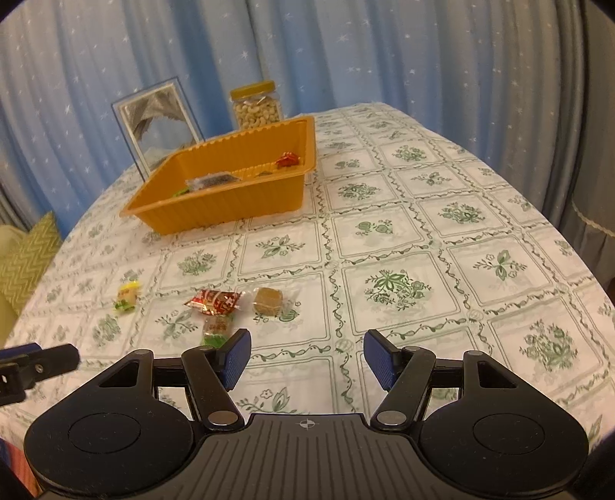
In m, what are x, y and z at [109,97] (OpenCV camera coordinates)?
(-0.659, -0.566, 0.665)

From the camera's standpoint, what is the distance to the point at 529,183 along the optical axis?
934 mm

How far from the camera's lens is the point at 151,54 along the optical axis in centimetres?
60.9

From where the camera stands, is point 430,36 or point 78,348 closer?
point 78,348

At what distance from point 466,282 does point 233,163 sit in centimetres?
41.4

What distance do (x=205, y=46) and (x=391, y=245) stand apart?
0.857m

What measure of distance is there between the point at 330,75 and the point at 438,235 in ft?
2.323

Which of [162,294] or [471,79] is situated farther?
[471,79]

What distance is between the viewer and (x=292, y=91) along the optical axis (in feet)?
2.476

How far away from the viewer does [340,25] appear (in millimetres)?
595

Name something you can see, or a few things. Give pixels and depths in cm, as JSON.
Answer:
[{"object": "yellow candy", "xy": [126, 295], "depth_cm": 27.6}, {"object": "brown cube candy", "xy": [268, 300], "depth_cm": 23.0}, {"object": "red wrapper", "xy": [215, 300], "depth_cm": 23.4}, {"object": "green-ended candy", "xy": [216, 330], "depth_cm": 21.3}, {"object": "cashew jar", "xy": [256, 105], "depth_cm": 49.8}, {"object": "orange tray", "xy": [226, 204], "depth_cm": 33.1}]

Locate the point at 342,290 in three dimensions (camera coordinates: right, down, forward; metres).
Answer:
(0.030, 0.020, 0.236)

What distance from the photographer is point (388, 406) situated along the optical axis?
6.1 cm

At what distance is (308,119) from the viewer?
411 mm

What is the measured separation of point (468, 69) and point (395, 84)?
255mm

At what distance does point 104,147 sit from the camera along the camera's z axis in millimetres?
787

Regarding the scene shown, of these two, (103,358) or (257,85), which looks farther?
(257,85)

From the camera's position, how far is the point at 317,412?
16.4 cm
